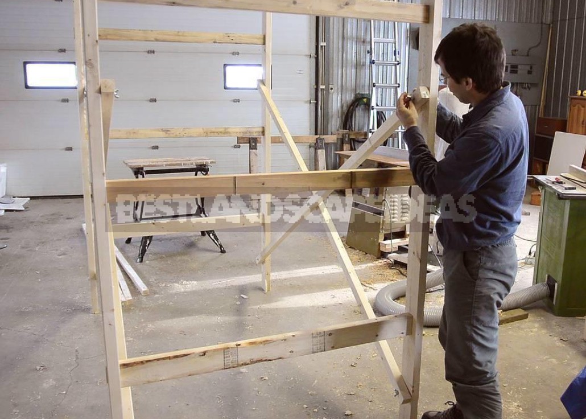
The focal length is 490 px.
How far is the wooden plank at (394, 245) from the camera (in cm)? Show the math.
Edge pixels: (379, 248), (408, 243)
Physical size ~ 30.7 cm
Size in pixels = sqrt((408 - 379)**2 + (248 - 243)**2) = 29 px
Distance from the camera = focal length * physical size / size in pixels = 490 * 30.7 / 29 = 518.7 cm
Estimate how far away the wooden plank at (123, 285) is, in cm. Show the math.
Edge pixels: (116, 265), (128, 301)
Physical size ~ 31.6 cm
Size in pixels = sqrt((128 - 116)**2 + (301 - 265)**2) = 38 px
Distance from the camera = focal length * physical size / size in pixels = 490 * 31.6 / 38 = 407.5 cm
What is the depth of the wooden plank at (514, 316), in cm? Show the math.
Edge pixels: (499, 320), (529, 313)
Physical size ~ 23.1 cm
Size in pixels = sqrt((529 - 499)**2 + (320 - 313)**2) = 31 px
Distance from the camera = focal length * physical size / size in pixels = 490 * 23.1 / 31 = 365.1 cm
